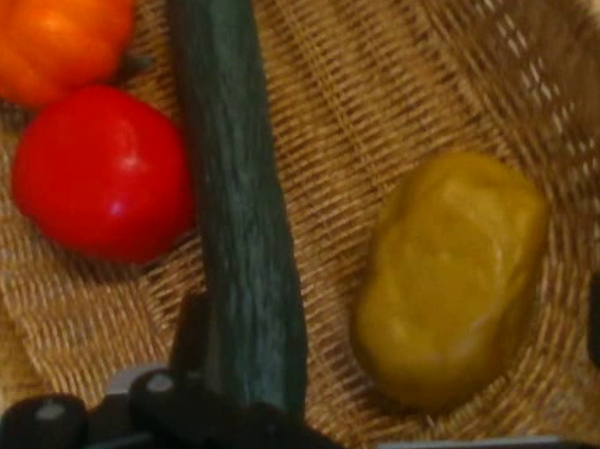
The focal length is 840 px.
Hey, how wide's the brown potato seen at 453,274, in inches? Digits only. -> 2.2
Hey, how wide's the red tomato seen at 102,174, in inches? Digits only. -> 3.0
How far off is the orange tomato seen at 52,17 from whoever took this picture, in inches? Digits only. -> 13.7
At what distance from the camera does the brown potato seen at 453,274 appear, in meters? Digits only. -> 0.284
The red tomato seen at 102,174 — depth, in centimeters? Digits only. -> 32.8
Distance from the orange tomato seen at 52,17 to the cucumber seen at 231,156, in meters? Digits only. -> 0.096
